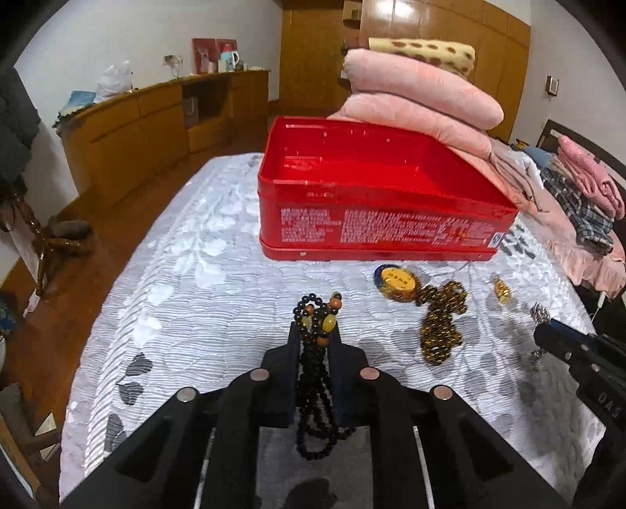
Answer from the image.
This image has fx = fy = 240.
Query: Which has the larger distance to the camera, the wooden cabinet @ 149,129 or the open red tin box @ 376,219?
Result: Looks like the wooden cabinet.
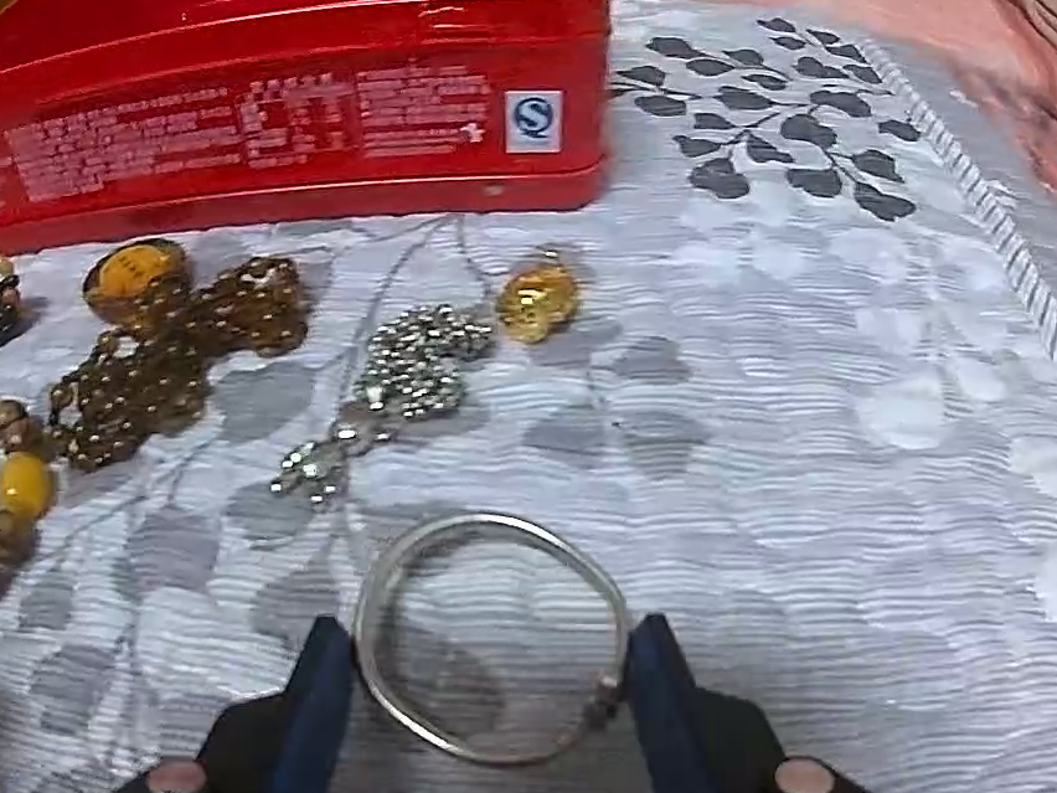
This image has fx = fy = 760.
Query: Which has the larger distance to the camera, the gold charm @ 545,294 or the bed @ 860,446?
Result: Looks like the gold charm.
